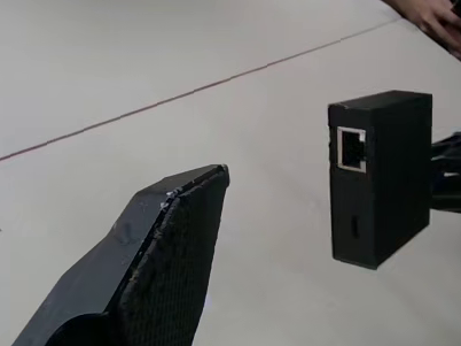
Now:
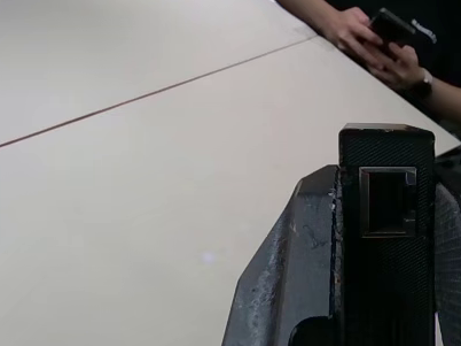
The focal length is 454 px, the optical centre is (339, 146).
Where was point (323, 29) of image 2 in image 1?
[407, 11]
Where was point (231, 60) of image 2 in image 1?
[323, 40]
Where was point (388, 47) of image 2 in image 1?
out of view
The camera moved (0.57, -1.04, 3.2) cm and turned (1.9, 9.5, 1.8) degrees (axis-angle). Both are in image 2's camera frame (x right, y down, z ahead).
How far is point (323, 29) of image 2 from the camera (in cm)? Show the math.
Match in image 1: (407, 11)
Lens distortion: small
Without the rotation = (407, 11) rotated by (-1.9, -9.5, -1.8) degrees = (327, 28)
Parallax in x = 327 - 323 = 4 px, too small to triangulate
Estimated depth ≈ 83.8 cm
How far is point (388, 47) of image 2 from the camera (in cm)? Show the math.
Match in image 1: out of view, so can't triangulate
Estimated depth ≈ 80.1 cm
